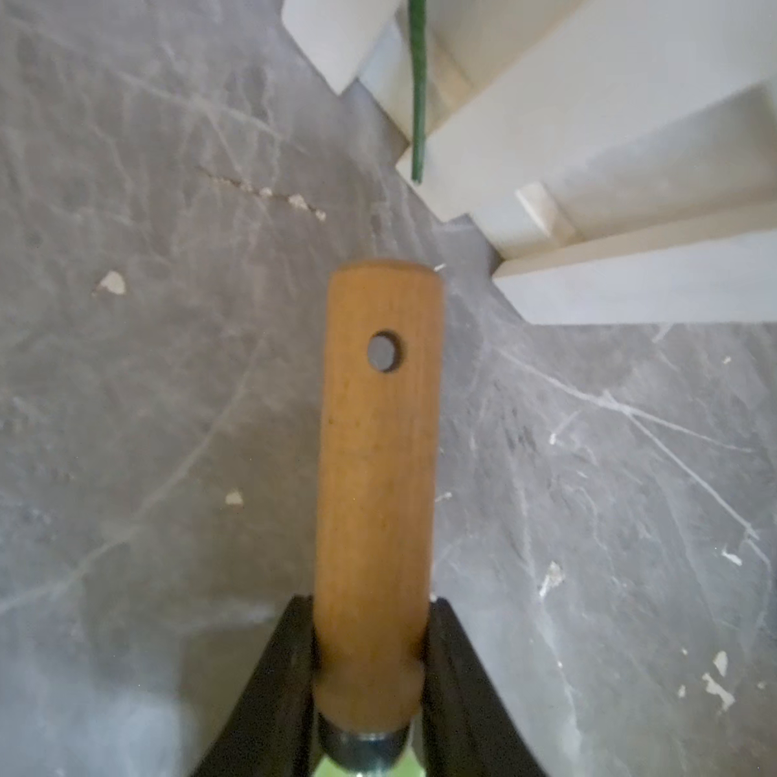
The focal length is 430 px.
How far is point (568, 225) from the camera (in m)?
0.096
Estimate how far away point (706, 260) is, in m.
0.068
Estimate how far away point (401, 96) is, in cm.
9.4
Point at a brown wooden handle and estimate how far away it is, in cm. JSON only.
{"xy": [385, 298], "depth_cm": 7.4}
